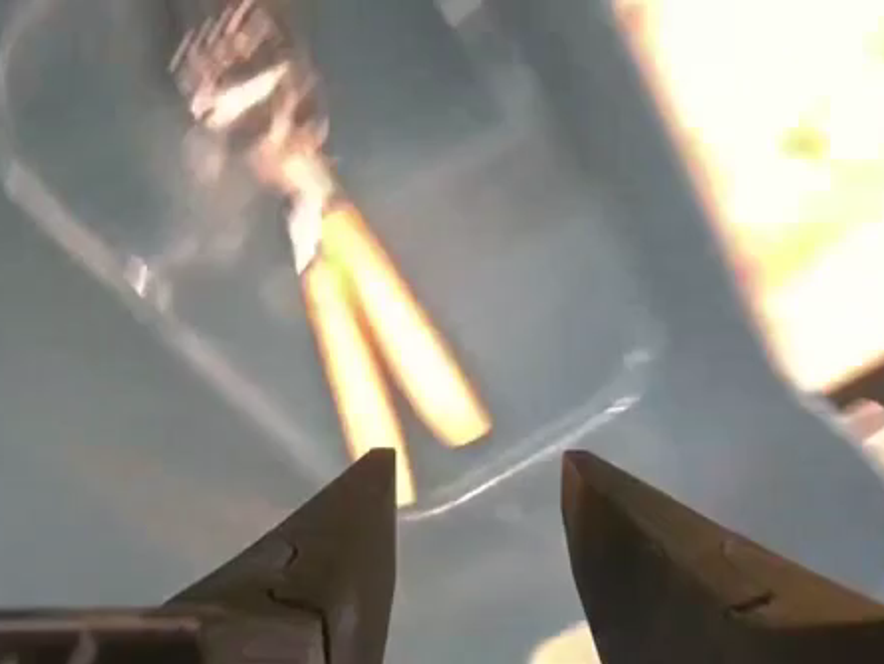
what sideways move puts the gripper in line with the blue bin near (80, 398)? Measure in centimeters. left: 10.7 centimeters
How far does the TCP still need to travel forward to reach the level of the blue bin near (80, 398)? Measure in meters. 0.070 meters
